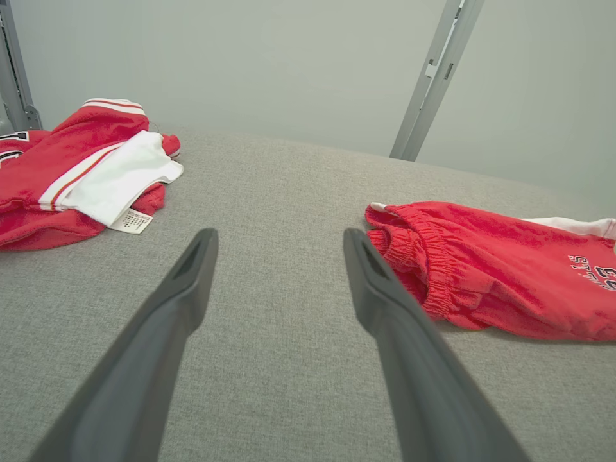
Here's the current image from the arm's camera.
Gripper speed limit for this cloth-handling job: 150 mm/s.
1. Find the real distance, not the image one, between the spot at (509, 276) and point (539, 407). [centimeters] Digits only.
9.4
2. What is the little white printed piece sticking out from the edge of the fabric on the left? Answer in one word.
Tag
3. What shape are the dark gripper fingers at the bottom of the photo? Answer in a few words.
Long and tapered with rounded tips
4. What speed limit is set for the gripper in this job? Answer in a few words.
150 mm/s
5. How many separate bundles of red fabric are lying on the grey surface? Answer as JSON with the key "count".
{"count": 2}
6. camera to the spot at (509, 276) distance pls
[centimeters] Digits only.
25.9
